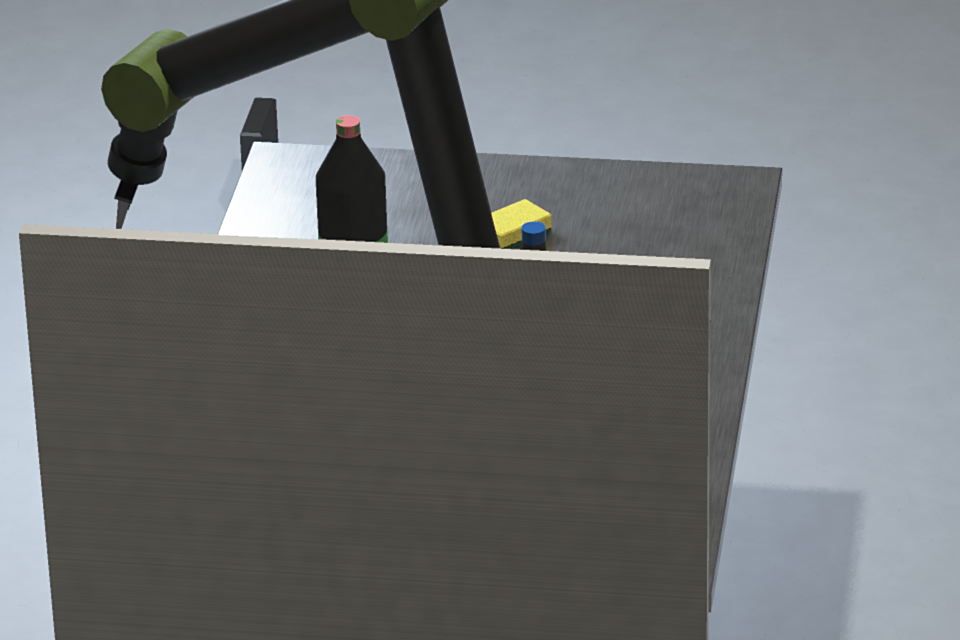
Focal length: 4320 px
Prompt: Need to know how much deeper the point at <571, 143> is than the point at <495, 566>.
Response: 2.53 m.

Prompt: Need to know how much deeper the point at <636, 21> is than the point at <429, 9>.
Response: 2.70 m.

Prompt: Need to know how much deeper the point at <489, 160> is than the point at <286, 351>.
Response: 1.19 m.

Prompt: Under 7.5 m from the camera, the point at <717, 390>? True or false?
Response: True.

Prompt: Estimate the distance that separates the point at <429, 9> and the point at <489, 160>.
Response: 0.88 m.

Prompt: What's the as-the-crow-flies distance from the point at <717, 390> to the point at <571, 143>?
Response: 2.01 m.

